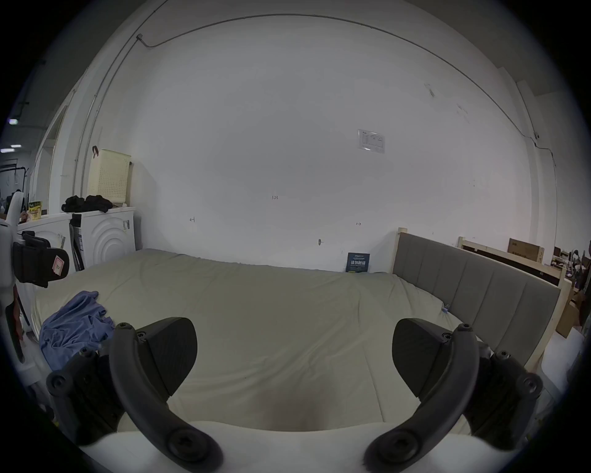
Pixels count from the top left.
For the point at 222,116 and the point at 421,252, which is farther from the camera?
the point at 222,116
camera to the point at 320,387 distance pls
about 12.5 in
What is the distance between the point at 222,116 and the point at 421,252, measured point to point?
about 66.1 in
Estimate the camera's range to the point at 355,153.
about 44.4 in
The point at 320,387 to the point at 334,276, how far?
about 29.7 in
At what distance from the camera does the point at 202,120 appear?
about 42.4 in
